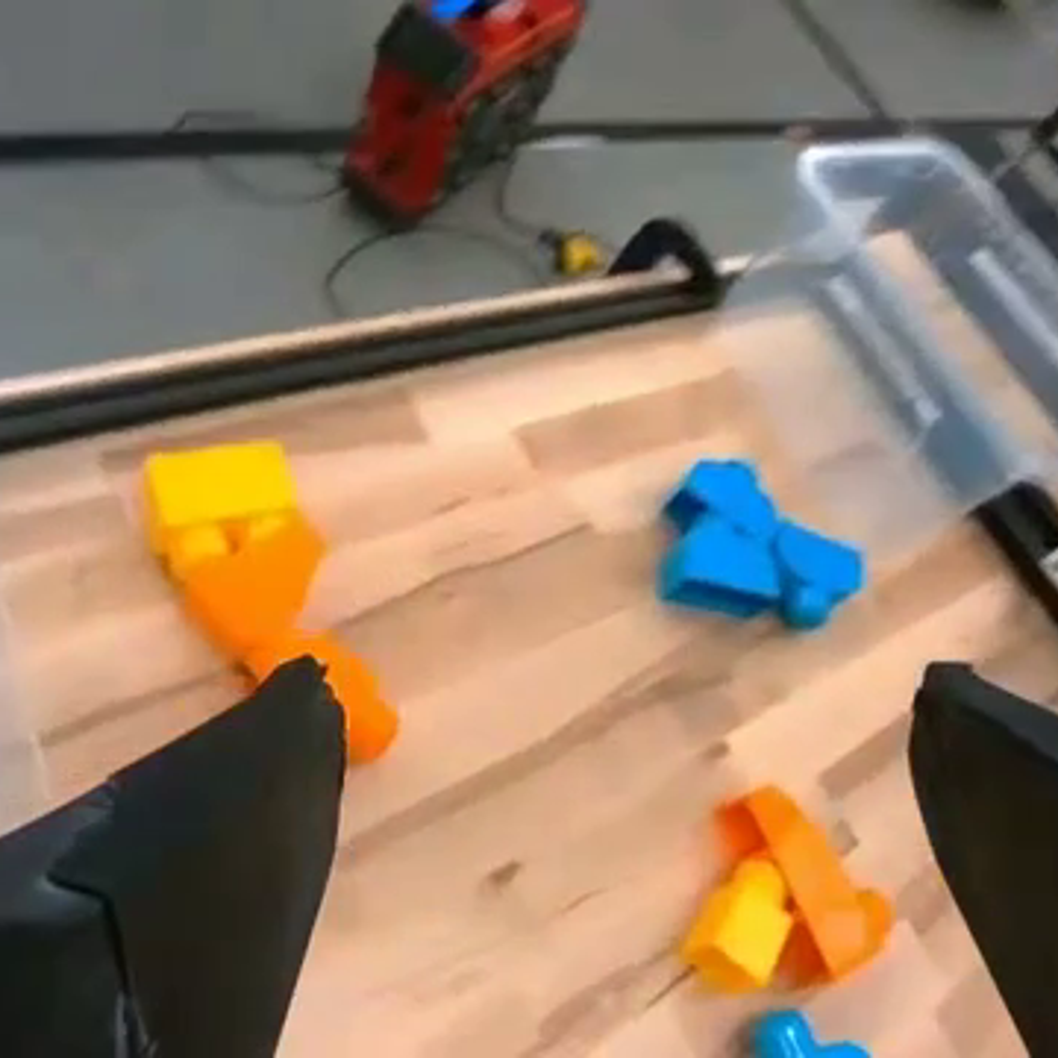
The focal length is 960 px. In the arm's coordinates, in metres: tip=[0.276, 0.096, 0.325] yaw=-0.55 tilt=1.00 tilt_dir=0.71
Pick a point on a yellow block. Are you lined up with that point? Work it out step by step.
Yellow block: pixel (224, 492)
Where the gripper would land if lowered vertically: (206, 1019)
Gap right in the picture ≈ -0.036 m
Gap up in the picture ≈ 0.217 m
Picture right, in the arm's axes = (cos(yaw), sin(yaw)) = (cos(-0.55), sin(-0.55)) = (0.853, -0.523)
Picture up, in the arm's axes = (-sin(yaw), cos(yaw)) = (0.523, 0.853)
Move = gap right × picture right + gap up × picture up = -0.036 × (0.853, -0.523) + 0.217 × (0.523, 0.853) = (0.083, 0.204) m
New position = tip + move = (0.276, 0.096) + (0.083, 0.204) = (0.359, 0.300) m
Distance to move = √(0.083² + 0.204²) = 0.220 m
Lined up (within 0.02 m)? 0.220 ≥ 0.02, so no
